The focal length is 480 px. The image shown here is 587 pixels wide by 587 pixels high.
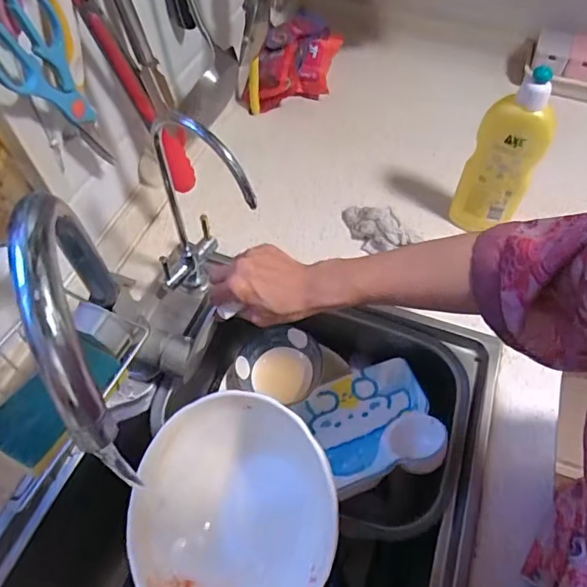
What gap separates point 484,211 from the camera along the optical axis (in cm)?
64.6

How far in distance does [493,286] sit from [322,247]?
337 mm

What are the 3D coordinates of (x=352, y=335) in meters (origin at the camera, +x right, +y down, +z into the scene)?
(0.080, 0.055, 0.637)

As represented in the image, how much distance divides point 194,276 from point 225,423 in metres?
0.26

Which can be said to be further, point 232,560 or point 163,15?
point 163,15

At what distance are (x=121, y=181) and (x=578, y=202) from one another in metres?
0.87

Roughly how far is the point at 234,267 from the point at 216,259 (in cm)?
19.4

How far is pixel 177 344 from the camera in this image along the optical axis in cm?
53.7

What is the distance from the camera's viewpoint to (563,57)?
2.705 ft

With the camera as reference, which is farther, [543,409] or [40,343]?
[543,409]

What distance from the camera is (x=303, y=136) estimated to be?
0.82 m

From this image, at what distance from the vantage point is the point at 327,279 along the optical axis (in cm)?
46.6

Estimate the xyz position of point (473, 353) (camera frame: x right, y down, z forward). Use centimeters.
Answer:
(22.6, 7.5, 58.9)

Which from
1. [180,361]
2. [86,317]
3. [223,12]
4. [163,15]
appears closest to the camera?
[86,317]

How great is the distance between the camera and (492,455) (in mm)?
529

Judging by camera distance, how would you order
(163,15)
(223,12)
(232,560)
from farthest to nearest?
(223,12) → (163,15) → (232,560)

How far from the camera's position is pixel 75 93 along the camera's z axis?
48.3cm

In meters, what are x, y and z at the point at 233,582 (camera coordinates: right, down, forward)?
(-0.045, 0.227, 0.395)

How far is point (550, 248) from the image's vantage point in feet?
1.16

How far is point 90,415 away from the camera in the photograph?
0.940 ft

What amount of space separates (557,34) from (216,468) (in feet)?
2.94

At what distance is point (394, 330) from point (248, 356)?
0.654 feet

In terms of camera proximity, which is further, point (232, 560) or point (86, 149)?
point (86, 149)
